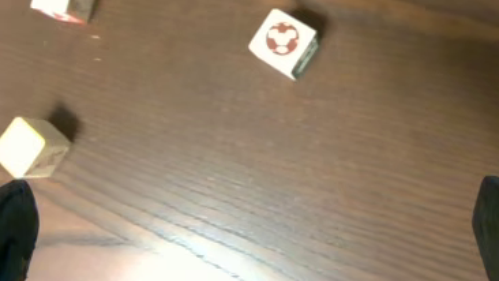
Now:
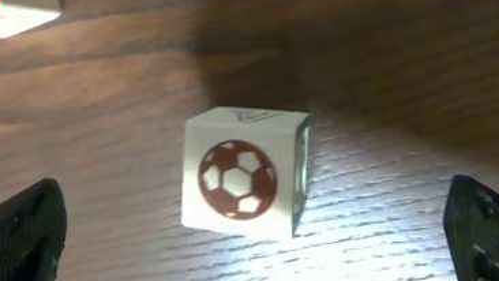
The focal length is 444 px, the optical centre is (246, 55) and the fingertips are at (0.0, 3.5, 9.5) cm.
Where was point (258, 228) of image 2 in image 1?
[280, 60]
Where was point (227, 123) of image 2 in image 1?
[290, 17]
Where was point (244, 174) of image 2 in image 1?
[286, 37]
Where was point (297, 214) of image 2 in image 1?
[297, 69]
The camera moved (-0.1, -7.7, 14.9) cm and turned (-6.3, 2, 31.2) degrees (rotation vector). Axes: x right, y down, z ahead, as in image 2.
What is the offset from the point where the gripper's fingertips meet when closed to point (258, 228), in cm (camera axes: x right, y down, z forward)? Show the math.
In image 1: (280, 60)
Lens distortion: small
Without the rotation = (280, 60) rotated by (6.3, -2, -31.2) degrees = (250, -1)
Shift in y = -1 - 228 = -229 px
Pixels from centre = -1 - 55 = -56 px
Depth = (focal length * move down - pixels from centre * move ahead) / shift = (444 * (-7.7) - (-56) * 14.9) / (-229) = (-3418.8 - (-834.4)) / (-229) = -2584.4 / (-229) = 11.3 cm
Right of the camera = (x - centre x) * depth / focal length = (258 - 246) * 11.3 / 444 = 0.3 cm
Down from the camera = (y - centre y) * depth / focal length = (228 - 55) * 11.3 / 444 = 4.4 cm
Offset = (right, down, depth) - fingertips = (0.3, 4.4, 11.3) - (0.0, 3.5, 9.5) = (0.3, 0.9, 1.8) cm
Would closing now pinch that exact spot? maybe
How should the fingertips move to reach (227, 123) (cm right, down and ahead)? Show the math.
In image 1: (290, 17)
Lens distortion: small
Without the rotation = (290, 17) rotated by (6.3, -2, -31.2) degrees = (236, -44)
Shift in y = -44 - 123 = -167 px
Pixels from centre = -44 - 55 = -99 px
Depth = (focal length * move down - pixels from centre * move ahead) / shift = (444 * (-7.7) - (-99) * 14.9) / (-167) = (-3418.8 - (-1475.1)) / (-167) = -1943.7 / (-167) = 11.6 cm
Right of the camera = (x - centre x) * depth / focal length = (227 - 246) * 11.6 / 444 = -0.5 cm
Down from the camera = (y - centre y) * depth / focal length = (123 - 55) * 11.6 / 444 = 1.8 cm
Offset = (right, down, depth) - fingertips = (-0.5, 1.8, 11.6) - (0.0, 3.5, 9.5) = (-0.5, -1.7, 2.1) cm
Would closing now pinch that exact spot? no
